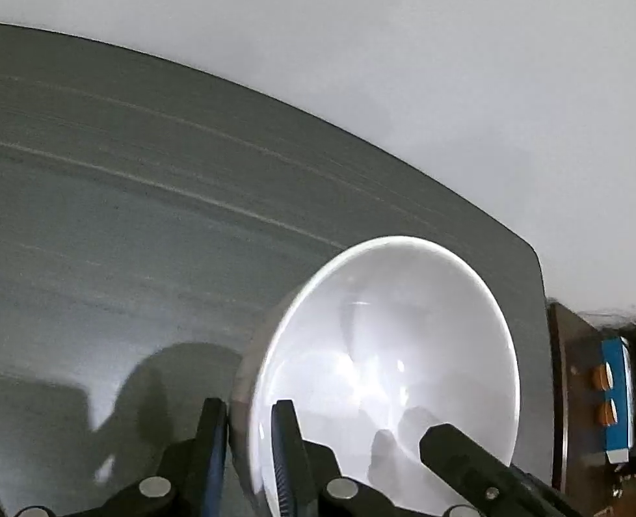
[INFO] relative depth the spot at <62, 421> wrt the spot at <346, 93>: -20 cm
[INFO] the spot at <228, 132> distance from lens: 37 cm
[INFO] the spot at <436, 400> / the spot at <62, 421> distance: 22 cm
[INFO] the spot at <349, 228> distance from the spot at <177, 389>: 23 cm
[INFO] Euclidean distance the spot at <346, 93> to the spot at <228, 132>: 13 cm
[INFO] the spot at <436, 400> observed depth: 18 cm
